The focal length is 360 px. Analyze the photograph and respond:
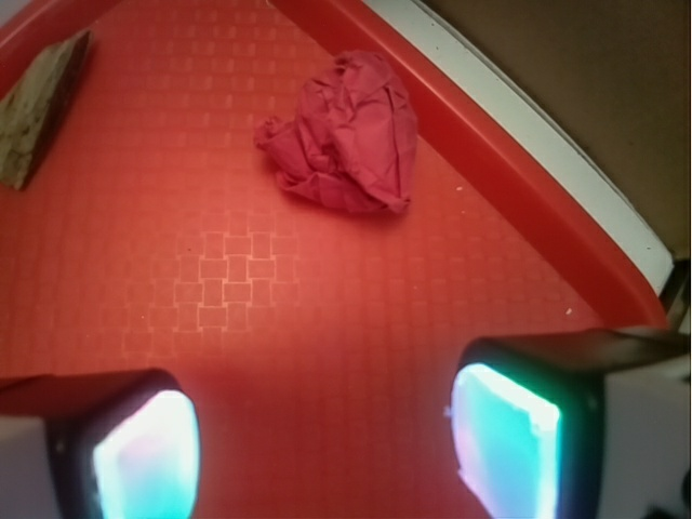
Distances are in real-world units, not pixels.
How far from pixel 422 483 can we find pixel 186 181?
142mm

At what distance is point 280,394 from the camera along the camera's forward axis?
125 mm

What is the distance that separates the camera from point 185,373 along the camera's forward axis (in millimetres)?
122

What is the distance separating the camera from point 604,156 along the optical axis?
0.510ft

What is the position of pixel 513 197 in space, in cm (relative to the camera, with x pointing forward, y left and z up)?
(13.8, -7.3, 2.7)

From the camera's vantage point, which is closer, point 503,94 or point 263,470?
point 263,470

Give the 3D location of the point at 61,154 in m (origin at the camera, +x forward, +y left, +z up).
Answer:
(0.126, 0.100, 0.041)

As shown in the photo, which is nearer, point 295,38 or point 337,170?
point 337,170

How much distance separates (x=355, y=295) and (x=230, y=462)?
0.238 feet

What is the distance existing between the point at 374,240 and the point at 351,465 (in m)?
0.083

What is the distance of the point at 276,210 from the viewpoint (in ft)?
0.441

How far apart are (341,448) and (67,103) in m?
0.166

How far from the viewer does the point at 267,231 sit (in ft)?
0.436

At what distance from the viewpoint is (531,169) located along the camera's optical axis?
0.131 meters

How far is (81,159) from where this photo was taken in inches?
5.00

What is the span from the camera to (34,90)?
11.4cm

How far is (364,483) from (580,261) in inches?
4.66

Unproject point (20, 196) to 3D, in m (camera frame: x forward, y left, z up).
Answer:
(0.122, 0.113, 0.025)

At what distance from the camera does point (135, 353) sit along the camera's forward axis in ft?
0.395

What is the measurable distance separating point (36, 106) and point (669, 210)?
0.264 meters
